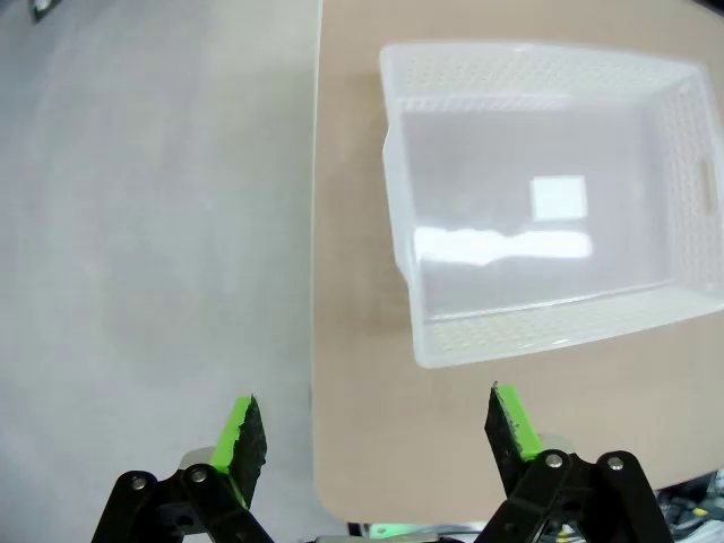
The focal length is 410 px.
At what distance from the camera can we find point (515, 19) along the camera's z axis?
0.30 meters

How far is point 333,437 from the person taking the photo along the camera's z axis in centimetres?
34.1

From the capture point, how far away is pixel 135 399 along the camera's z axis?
4.039 feet

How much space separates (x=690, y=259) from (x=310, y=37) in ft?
3.80

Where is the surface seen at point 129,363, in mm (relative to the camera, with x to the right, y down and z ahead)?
(-785, 291, 1214)

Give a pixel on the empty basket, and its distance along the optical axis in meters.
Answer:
(398, 216), 0.249 meters

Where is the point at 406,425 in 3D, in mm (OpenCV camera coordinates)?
(39, 129, 339)

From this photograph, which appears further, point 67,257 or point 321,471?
point 67,257

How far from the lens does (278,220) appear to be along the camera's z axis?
1152 millimetres

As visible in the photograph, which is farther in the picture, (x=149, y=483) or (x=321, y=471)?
(x=321, y=471)

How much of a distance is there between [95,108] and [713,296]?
1600 millimetres

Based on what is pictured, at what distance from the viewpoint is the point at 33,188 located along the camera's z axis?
45.07 inches

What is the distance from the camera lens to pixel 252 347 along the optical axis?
1.20m

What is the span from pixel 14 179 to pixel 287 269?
1.19 m

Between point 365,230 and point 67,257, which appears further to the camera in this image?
point 67,257

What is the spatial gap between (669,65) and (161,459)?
164.2cm

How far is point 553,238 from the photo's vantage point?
32.1 centimetres

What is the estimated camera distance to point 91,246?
1.17 meters
